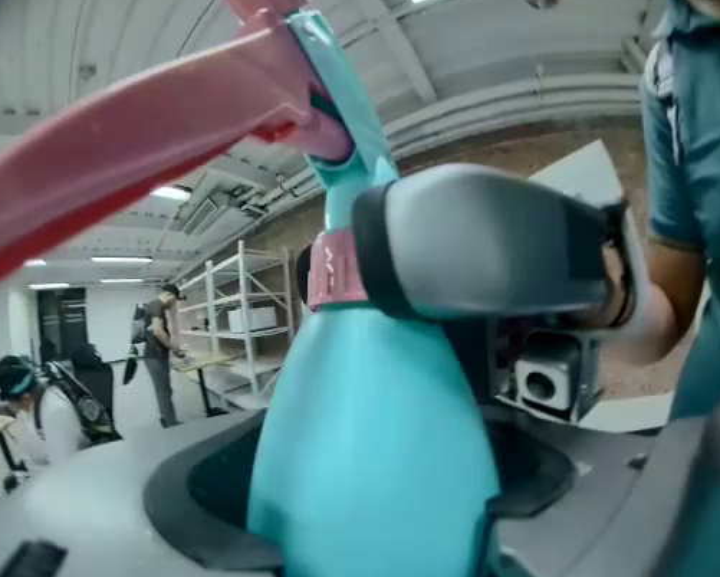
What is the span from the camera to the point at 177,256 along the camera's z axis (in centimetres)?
445.4

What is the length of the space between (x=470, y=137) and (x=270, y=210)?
2273 mm

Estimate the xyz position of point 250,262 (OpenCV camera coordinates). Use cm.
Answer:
(-130.4, -32.1, 245.3)

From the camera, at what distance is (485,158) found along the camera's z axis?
1.453 meters

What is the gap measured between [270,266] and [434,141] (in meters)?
2.400

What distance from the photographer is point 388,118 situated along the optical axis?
1.713m

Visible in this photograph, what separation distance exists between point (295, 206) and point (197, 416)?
9.969ft

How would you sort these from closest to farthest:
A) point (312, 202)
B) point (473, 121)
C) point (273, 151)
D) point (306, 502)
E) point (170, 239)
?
point (306, 502)
point (473, 121)
point (273, 151)
point (312, 202)
point (170, 239)

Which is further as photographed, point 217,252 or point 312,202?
point 217,252

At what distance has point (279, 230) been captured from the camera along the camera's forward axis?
2778 millimetres

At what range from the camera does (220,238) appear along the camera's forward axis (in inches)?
138.16

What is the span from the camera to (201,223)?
2.668 metres

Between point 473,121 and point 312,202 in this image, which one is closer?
point 473,121

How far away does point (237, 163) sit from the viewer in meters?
2.015

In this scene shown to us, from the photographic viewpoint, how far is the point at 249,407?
210.1cm

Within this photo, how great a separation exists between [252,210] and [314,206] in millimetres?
838

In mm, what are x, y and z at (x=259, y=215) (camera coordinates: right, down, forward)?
(-1325, -981, 2684)
